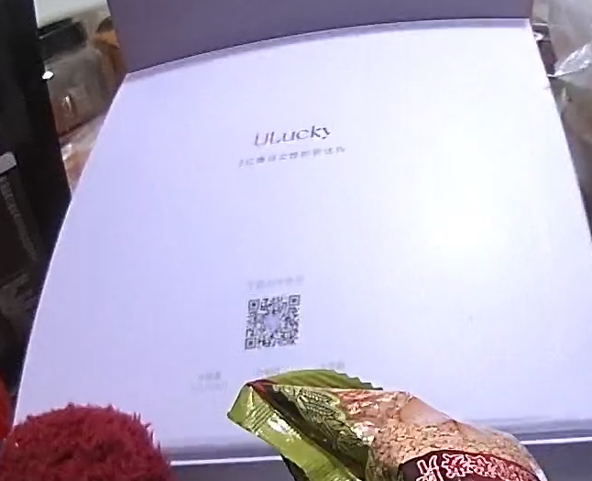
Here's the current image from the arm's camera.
point (224, 287) distance to camera = 20.6 centimeters.
nearest pick (point (581, 323), point (528, 150)) = Point (581, 323).
camera distance difference point (412, 76) vs point (517, 203) = 5.5 centimeters.
point (421, 84) camera distance = 24.6 centimeters.
depth to point (221, 480) = 17.3 centimeters.
